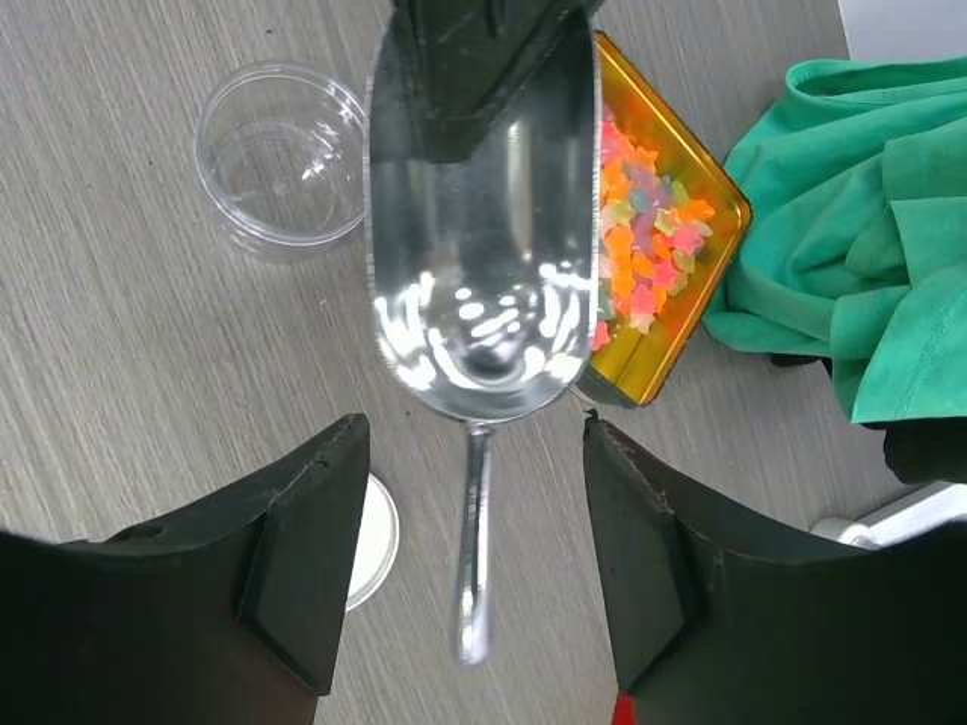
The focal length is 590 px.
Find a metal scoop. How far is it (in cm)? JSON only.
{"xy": [485, 237], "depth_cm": 15.4}
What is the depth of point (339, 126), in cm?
33.6
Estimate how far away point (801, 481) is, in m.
0.494
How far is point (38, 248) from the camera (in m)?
0.276
